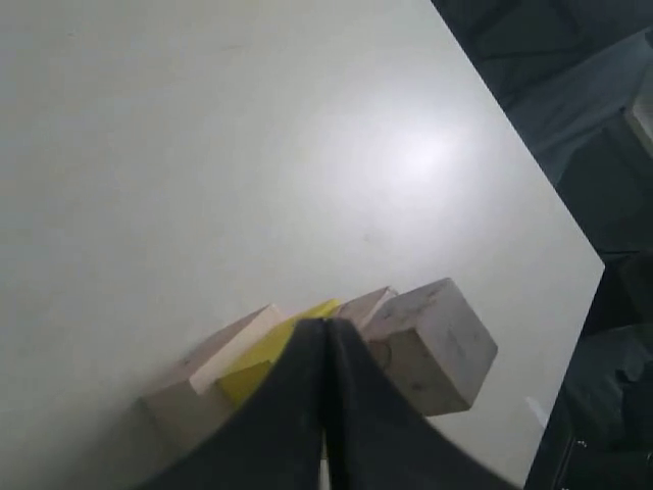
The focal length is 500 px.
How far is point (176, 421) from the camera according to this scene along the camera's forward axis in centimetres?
32.7

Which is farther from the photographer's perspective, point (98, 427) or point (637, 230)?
point (637, 230)

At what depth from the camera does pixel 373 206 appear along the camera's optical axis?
1.831ft

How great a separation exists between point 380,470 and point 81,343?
1.050ft

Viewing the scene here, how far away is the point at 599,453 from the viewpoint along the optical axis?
0.550 metres

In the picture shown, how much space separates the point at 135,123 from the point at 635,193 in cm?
225.2

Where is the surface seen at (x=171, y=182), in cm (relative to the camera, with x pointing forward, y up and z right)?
(41.6, 3.3, -12.6)

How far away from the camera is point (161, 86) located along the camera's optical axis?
0.445 meters

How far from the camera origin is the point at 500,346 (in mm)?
602

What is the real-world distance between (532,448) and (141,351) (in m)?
0.450

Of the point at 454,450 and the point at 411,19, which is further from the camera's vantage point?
the point at 411,19

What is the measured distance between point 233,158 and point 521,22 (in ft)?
7.621

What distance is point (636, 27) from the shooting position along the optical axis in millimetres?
2088

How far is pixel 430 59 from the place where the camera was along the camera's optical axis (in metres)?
0.762

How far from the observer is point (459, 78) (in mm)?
797

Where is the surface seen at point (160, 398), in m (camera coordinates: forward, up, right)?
(0.324, -0.113, -0.105)

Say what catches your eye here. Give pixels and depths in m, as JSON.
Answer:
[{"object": "large cube", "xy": [435, 347], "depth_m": 0.200}, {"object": "yellow cube", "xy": [255, 369], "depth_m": 0.267}]
